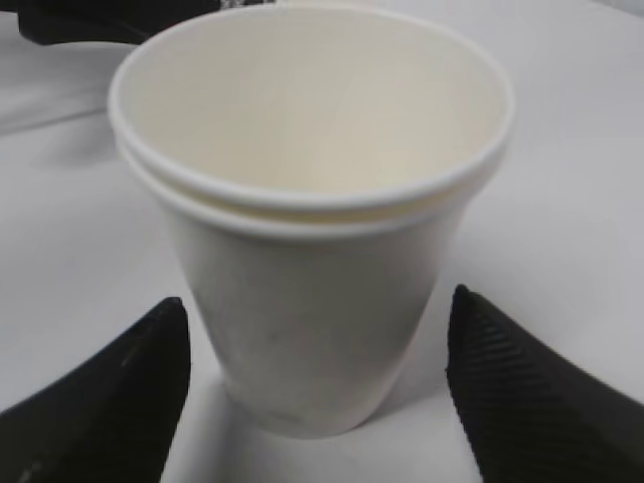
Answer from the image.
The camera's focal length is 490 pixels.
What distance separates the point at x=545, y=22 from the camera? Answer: 0.382 meters.
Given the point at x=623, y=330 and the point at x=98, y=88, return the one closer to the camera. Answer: The point at x=623, y=330.
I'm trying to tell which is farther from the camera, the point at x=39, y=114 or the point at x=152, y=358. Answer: The point at x=39, y=114.
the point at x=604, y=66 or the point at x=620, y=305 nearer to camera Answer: The point at x=620, y=305.
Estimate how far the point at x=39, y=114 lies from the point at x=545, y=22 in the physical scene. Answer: 0.355 meters.
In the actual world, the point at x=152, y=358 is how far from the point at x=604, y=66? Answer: 0.336 meters.
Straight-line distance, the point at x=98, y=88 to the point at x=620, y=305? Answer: 0.285 meters.
